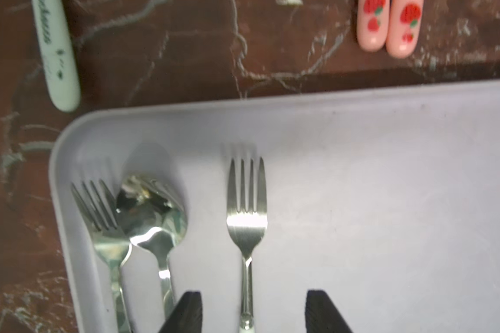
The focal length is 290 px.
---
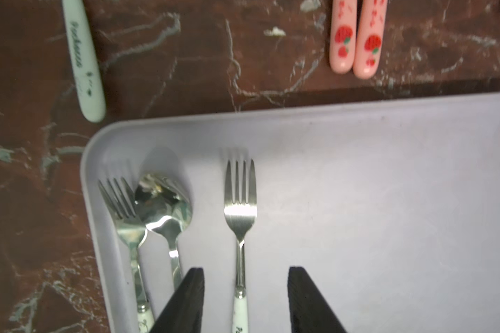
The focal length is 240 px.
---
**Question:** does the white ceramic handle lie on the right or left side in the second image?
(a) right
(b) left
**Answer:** b

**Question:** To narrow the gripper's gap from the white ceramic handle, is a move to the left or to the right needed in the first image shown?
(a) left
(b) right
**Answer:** a

